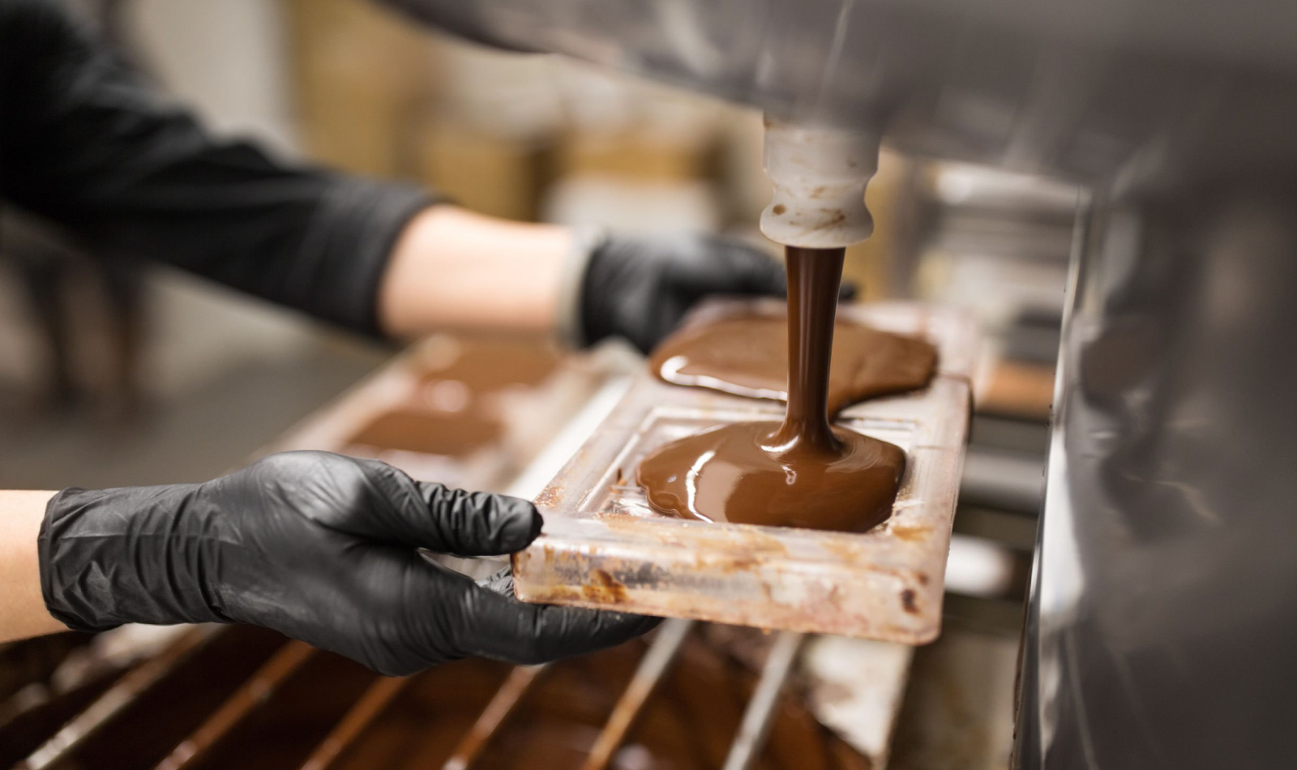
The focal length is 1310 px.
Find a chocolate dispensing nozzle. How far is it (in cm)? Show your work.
Position in the image: (819, 184)
Opposite edges: (817, 127), (819, 248)
Size in pixels = sqrt((819 - 817)**2 + (248 - 127)**2) = 121 px
True size ~ 3.9 cm
Depth = focal length * true size / size in pixels = 1310 * 3.9 / 121 = 42.2 cm
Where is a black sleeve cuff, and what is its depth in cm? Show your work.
Position in the image: (353, 249)
Opposite edges: (323, 318), (383, 183)
Size in pixels = sqrt((383 - 323)**2 + (318 - 183)**2) = 148 px
True size ~ 8.7 cm
Depth = focal length * true size / size in pixels = 1310 * 8.7 / 148 = 77.0 cm
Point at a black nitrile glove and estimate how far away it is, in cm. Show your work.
Position in the image: (309, 566)
Opposite edges: (44, 534), (652, 622)
Size in pixels = sqrt((652 - 44)**2 + (622 - 534)**2) = 614 px
True size ~ 21.0 cm
Depth = focal length * true size / size in pixels = 1310 * 21.0 / 614 = 44.8 cm
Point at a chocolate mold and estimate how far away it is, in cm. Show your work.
Position in the image: (763, 558)
Opposite edges: (514, 566), (961, 464)
Size in pixels = sqrt((961 - 514)**2 + (566 - 464)**2) = 458 px
True size ~ 15.0 cm
Depth = focal length * true size / size in pixels = 1310 * 15.0 / 458 = 42.9 cm
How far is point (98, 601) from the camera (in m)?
0.467
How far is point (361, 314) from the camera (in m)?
0.771
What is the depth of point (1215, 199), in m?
0.358
